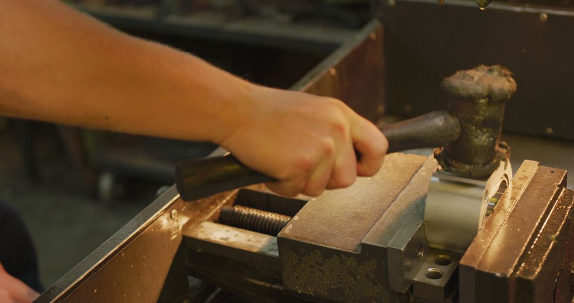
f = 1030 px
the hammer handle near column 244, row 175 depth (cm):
96.6
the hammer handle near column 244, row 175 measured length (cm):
27.0
